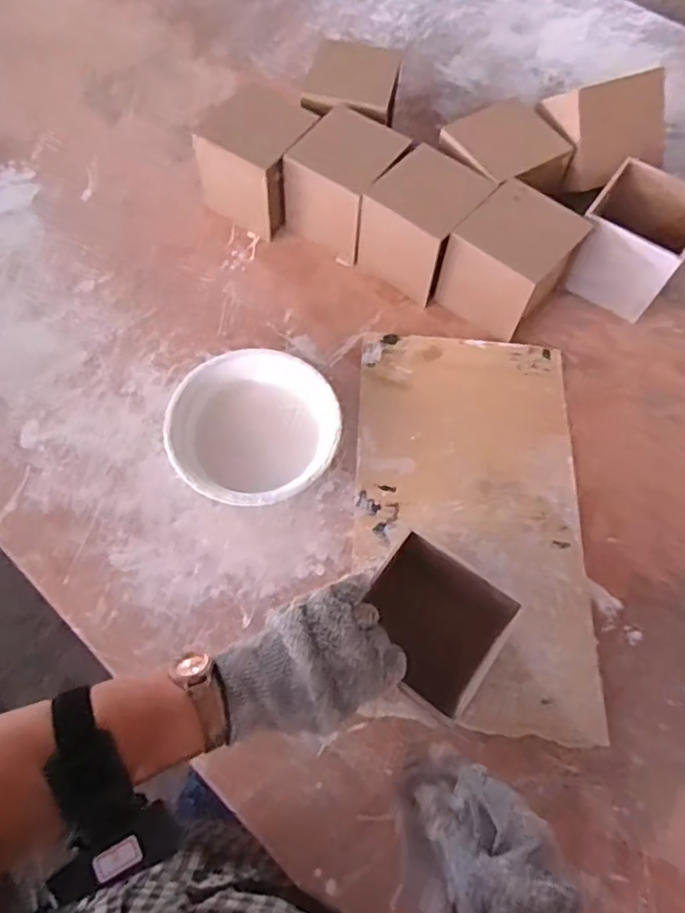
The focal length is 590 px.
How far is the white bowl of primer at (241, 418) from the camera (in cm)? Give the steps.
Edge pixels: (162, 427), (342, 427)
Real size ≈ 18.6 cm
Size in the image = 342 - 162 = 180 px
Distance = focal length × real size / size in the image = 590 × 18.6 / 180 = 61.0 cm
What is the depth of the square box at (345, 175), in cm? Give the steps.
Edge pixels: (365, 115), (305, 239)
Real size ≈ 16.7 cm
Size in the image = √((365 - 305)² + (239 - 115)²) = 138 px
Distance = focal length × real size / size in the image = 590 × 16.7 / 138 = 71.4 cm
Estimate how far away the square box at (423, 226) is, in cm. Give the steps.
Edge pixels: (452, 157), (380, 280)
Real size ≈ 16.9 cm
Size in the image = √((452 - 380)² + (280 - 157)²) = 143 px
Distance = focal length × real size / size in the image = 590 × 16.9 / 143 = 69.7 cm
